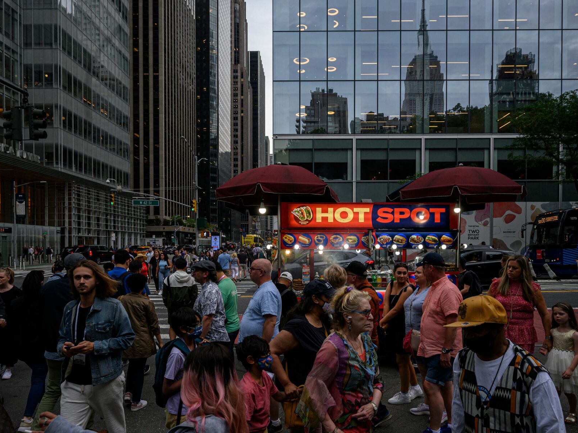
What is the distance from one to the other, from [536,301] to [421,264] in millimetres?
1385

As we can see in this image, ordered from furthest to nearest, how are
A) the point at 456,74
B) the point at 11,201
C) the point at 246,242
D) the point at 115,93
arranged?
the point at 246,242, the point at 115,93, the point at 11,201, the point at 456,74

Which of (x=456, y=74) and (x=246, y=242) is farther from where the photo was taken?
(x=246, y=242)

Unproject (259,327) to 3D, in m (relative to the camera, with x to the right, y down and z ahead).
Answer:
(-0.33, 1.26, 4.84)

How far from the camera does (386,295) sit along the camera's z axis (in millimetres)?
7199

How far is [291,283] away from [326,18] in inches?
1176

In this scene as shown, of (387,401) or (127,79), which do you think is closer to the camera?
(387,401)

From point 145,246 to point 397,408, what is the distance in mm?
36128

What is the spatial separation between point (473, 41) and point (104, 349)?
34902mm

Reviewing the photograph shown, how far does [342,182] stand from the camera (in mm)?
32246

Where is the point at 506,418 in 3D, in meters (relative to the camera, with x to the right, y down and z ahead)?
(1.23, 1.14, 2.46)

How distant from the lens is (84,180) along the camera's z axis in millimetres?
46190

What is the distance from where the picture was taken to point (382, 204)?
9859 millimetres

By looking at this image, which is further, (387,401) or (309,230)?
(309,230)

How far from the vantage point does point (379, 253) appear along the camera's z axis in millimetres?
10926

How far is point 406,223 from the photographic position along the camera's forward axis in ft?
31.8

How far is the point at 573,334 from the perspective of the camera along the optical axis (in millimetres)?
5152

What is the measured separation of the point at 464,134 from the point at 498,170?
364 cm

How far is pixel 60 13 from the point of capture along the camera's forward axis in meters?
42.1

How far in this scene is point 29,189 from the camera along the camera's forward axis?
4378 cm

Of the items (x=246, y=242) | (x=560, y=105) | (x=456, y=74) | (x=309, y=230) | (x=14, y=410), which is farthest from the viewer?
(x=246, y=242)

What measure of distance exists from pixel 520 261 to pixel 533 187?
102 feet

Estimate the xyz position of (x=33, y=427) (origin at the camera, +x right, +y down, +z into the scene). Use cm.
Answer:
(-258, 214, 426)
